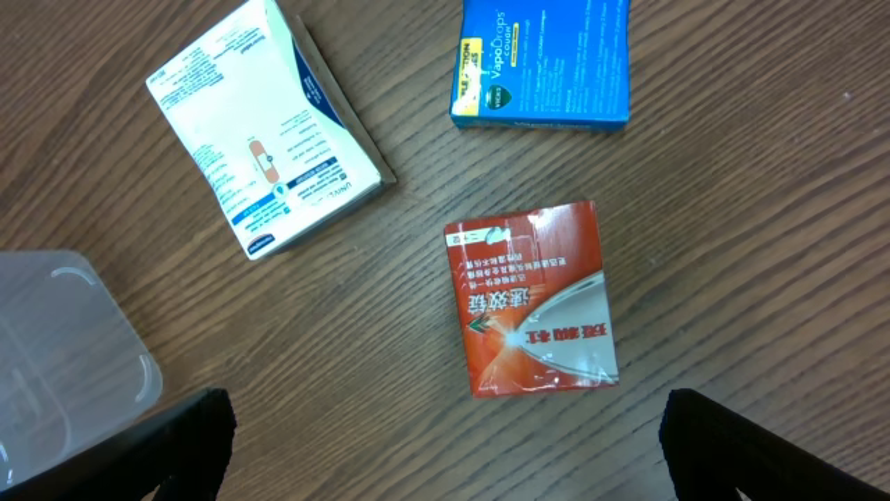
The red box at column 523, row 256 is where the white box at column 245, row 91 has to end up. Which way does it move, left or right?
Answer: right
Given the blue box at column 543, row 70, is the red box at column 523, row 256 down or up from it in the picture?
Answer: down
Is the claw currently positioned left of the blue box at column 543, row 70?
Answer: yes
